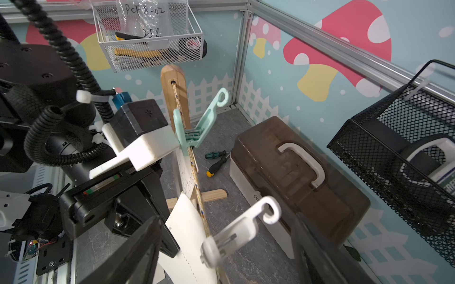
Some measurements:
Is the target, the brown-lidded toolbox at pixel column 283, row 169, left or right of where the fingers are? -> Right, that's it.
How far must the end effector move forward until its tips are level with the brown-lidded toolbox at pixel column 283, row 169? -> 26.1cm.
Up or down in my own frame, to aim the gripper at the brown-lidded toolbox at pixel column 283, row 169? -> Shift down.
